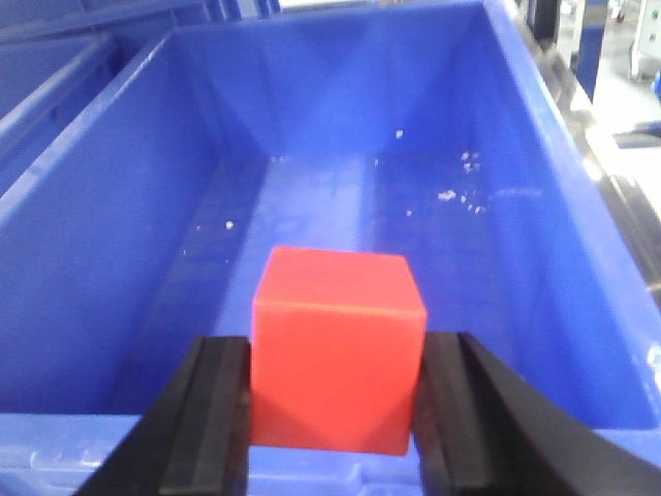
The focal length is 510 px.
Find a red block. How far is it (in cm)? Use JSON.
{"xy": [341, 317], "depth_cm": 10.0}
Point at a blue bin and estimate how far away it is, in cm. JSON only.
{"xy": [394, 129], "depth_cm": 59.7}
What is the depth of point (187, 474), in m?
0.071
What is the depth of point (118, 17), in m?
0.554
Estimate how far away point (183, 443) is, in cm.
7.8
